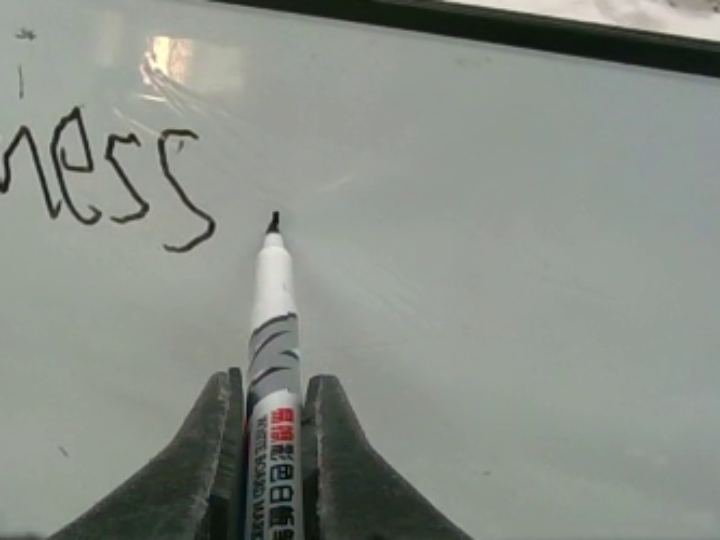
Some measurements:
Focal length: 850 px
The camera is separated from the spot at (273, 260) by 18.7 centimetres.
The camera is separated from the spot at (176, 165) by 19.8 centimetres.
The camera is separated from the spot at (396, 484) by 9.7 centimetres.
The camera is separated from the spot at (686, 305) by 18.6 centimetres.
The camera is separated from the spot at (85, 422) by 24.9 centimetres.
